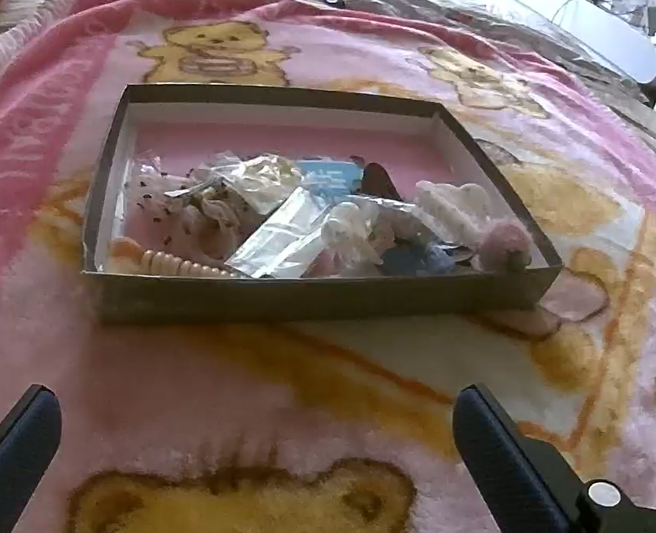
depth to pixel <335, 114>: 17 inches.
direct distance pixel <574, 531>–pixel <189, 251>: 10 inches.
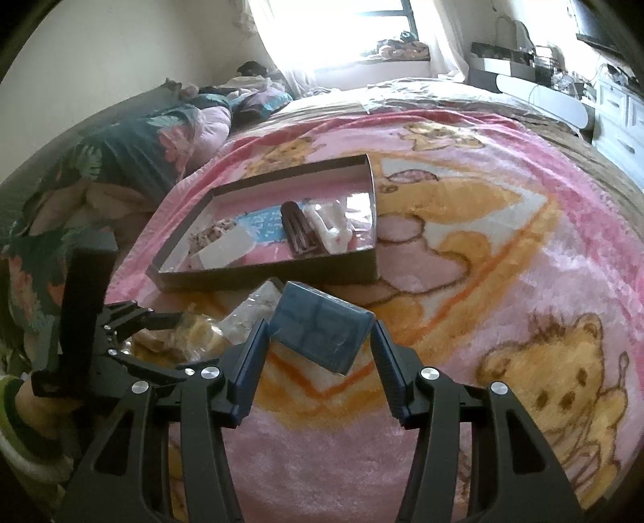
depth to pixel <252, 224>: 14 inches.
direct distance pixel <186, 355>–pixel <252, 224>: 8 inches.
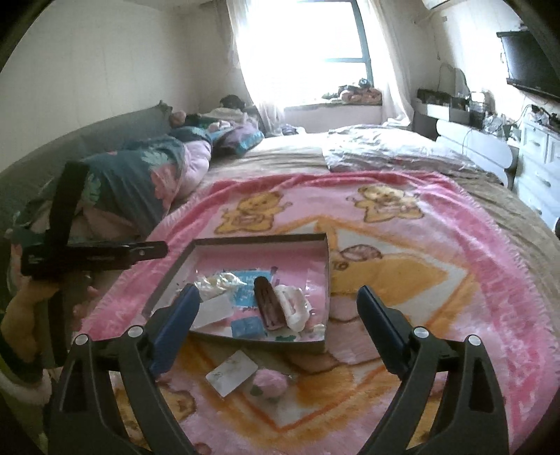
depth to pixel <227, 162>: 48 inches.
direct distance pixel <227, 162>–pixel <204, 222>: 28 inches.
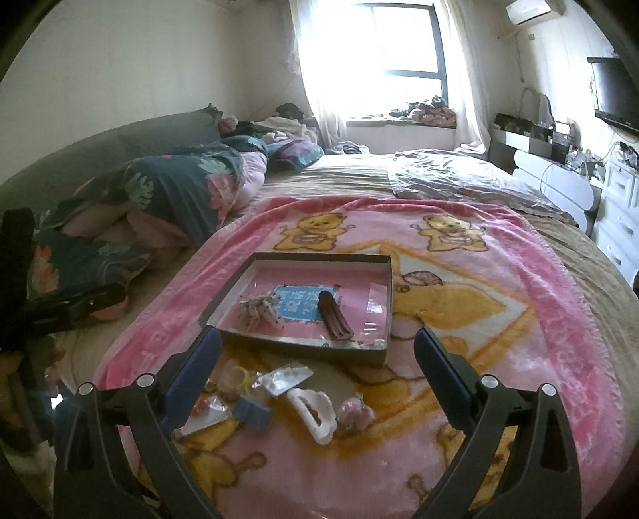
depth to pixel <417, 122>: 91 inches.
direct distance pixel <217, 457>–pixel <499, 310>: 19 inches.
